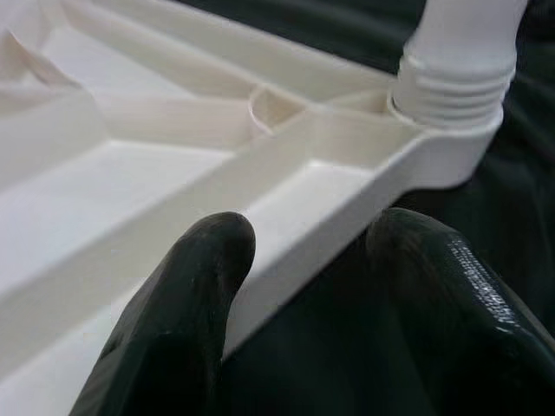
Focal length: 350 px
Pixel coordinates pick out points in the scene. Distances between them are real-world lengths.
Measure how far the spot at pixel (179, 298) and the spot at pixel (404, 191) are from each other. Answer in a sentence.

The direct distance between the spot at pixel (179, 298) and the spot at pixel (404, 191) works out to 15.7 centimeters.

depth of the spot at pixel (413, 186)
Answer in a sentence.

Seen from the camera, the spot at pixel (413, 186) lies at a depth of 19.6 centimeters.

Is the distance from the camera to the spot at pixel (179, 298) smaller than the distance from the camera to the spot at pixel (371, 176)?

yes

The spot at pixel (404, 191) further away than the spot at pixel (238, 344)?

yes

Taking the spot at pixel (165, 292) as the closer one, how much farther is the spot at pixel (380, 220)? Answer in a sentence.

Depth-wise, the spot at pixel (380, 220) exceeds the spot at pixel (165, 292) by 3.4 centimeters.

